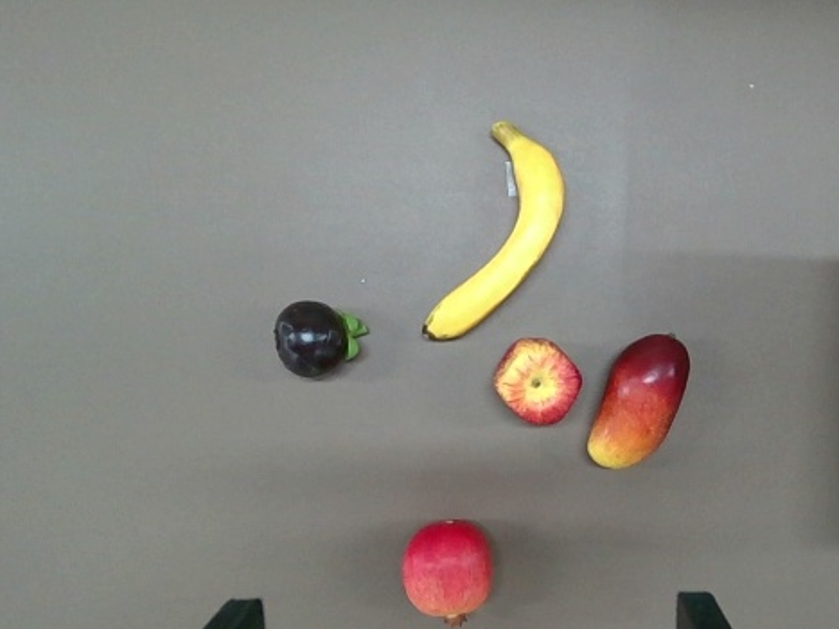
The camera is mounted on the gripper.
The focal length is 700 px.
Question: Would the left-right distance between the yellow banana and the small dark purple fruit at (x=317, y=338) start shrinking if the yellow banana rolled toward the left of the picture?
Options: no | yes
Answer: yes

Question: In the camera view, is neither 'the gripper is right of the small dark purple fruit at (x=317, y=338)' nor 'the small dark purple fruit at (x=317, y=338) is left of the gripper' false?
Options: no | yes
Answer: yes

